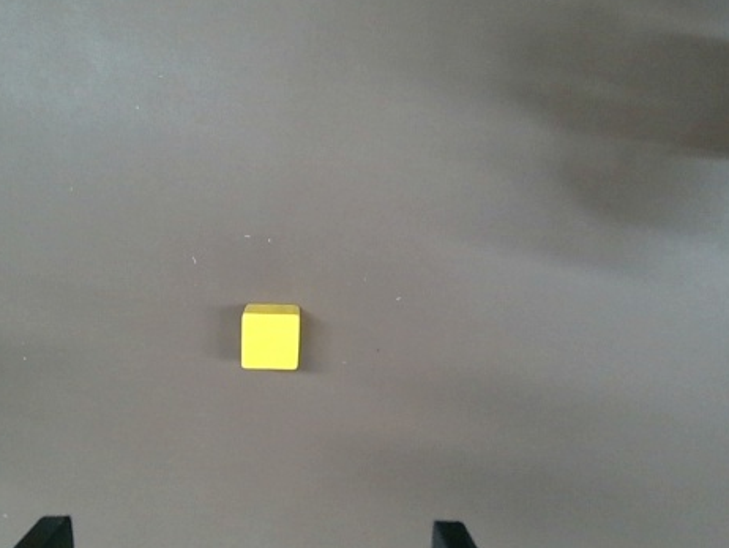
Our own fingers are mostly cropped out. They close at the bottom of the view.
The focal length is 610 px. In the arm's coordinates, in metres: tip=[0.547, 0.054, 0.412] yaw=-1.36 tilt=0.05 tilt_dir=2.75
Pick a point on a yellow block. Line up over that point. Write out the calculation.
Yellow block: at (272, 326)
Where the gripper would land: (295, 313)
Gap right in the image ≈ -0.021 m
Gap up in the image ≈ -0.010 m
Image right, in the arm's axes = (cos(yaw), sin(yaw)) = (cos(-1.36), sin(-1.36)) = (0.209, -0.978)
Image up, in the arm's axes = (-sin(yaw), cos(yaw)) = (0.978, 0.209)
Move = gap right × image right + gap up × image up = -0.021 × (0.209, -0.978) + (-0.010) × (0.978, 0.209) = (-0.014, 0.018) m
New position = tip + move = (0.547, 0.054) + (-0.014, 0.018) = (0.533, 0.072) m
Distance to move = √((-0.014)² + 0.018²) = 0.023 m
Lined up before the move (within 0.02 m)? 0.023 ≥ 0.02, so no
